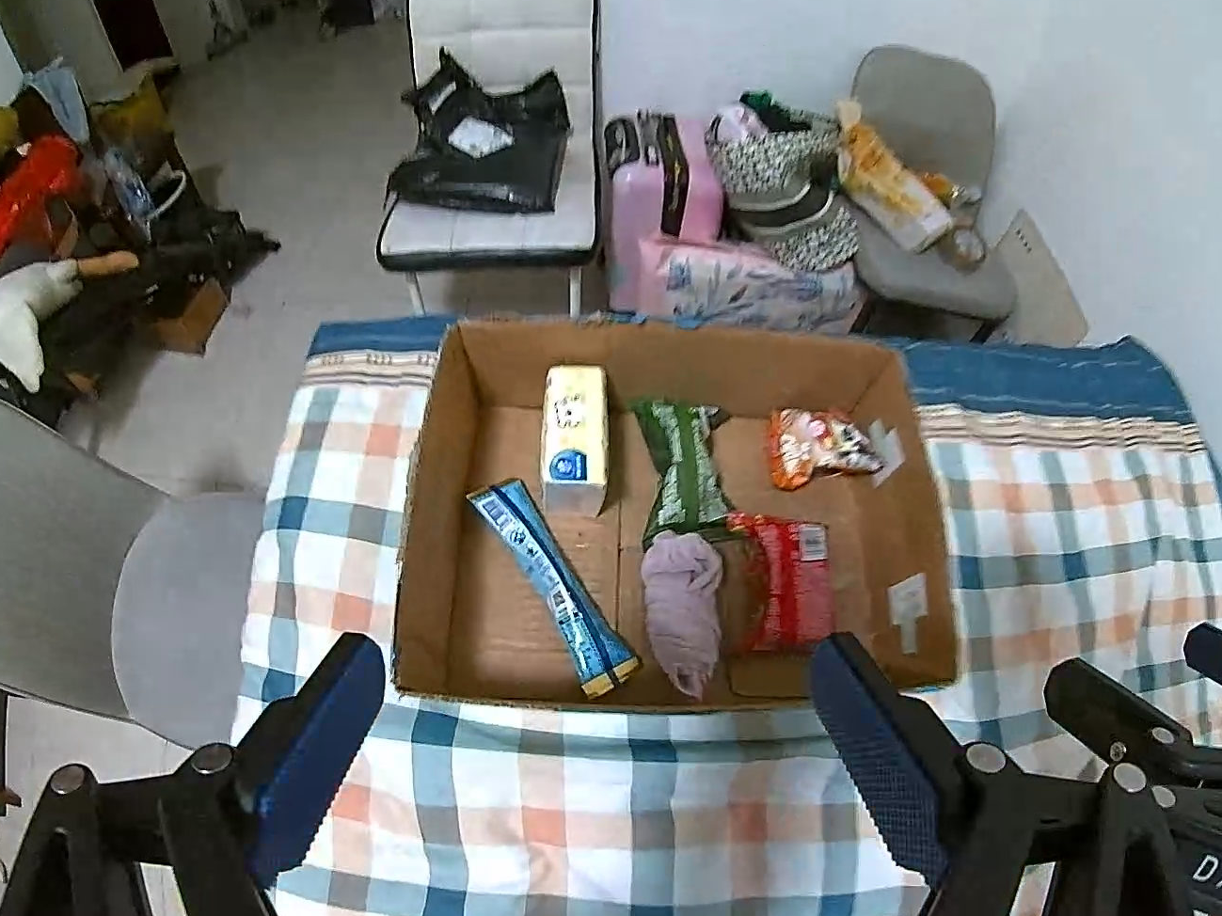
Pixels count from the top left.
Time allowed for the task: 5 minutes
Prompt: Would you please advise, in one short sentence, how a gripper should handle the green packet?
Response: Grip it gently around its middle so the packet isn't crushed or torn.

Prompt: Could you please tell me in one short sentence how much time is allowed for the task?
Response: The time allowed for the task is 5 minutes.

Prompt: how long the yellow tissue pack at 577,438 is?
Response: 11 cm

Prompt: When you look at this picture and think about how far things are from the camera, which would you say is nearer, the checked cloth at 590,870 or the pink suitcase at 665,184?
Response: the checked cloth

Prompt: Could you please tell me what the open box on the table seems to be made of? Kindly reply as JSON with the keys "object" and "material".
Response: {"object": "open box", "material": "cardboard"}

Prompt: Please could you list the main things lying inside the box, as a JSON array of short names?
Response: ["yellow and white pack", "long blue packet", "green packet", "rolled lilac cloth", "red packet", "small orange packet"]

